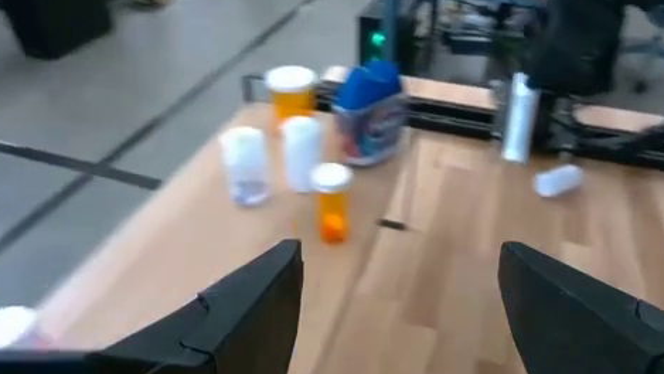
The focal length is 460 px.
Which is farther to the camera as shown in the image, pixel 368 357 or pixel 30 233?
pixel 30 233

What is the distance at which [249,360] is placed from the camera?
70 millimetres

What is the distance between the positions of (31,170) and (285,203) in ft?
7.288

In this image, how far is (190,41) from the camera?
3.360 meters

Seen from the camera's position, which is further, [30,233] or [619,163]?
[30,233]

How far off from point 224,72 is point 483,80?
1600mm

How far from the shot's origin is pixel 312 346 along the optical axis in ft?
0.961

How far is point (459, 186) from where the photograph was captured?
650 millimetres

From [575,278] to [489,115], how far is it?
0.736 m

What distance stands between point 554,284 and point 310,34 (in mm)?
3533

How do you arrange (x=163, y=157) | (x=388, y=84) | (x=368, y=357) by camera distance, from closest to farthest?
(x=388, y=84), (x=368, y=357), (x=163, y=157)

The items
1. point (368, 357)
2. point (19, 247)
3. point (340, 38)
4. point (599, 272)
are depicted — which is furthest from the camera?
point (340, 38)

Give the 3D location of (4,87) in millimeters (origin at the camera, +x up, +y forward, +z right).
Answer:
(593, 2851, -1933)

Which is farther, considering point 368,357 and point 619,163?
point 619,163

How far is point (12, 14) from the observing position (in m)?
3.016

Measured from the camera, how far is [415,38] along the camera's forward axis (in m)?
2.313

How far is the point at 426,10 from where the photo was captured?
2.615 meters

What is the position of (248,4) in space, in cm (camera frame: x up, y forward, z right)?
(154.5, 393.5, -70.3)

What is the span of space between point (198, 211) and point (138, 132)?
224.1 cm

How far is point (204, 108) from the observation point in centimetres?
261.2

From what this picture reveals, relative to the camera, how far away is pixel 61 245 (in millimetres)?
1799

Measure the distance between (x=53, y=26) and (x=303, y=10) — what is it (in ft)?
5.872

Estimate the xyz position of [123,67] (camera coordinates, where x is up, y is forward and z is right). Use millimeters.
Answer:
(775, 3058, -1339)
